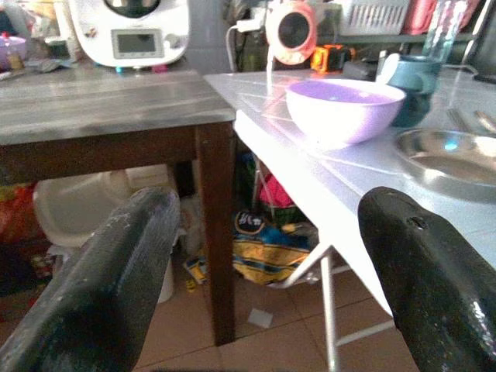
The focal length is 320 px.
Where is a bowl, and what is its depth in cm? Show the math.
Position in the image: (339, 112)
Edges: (290, 113), (397, 113)
Span in the image = 397 - 290 = 107 px
Actual span ≈ 12.0 cm
Distance from the camera = focal length * actual span / span in the image = 320 * 12.0 / 107 = 35.9 cm
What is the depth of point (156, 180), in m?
1.060
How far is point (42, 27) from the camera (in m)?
0.874
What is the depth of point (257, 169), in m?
1.010
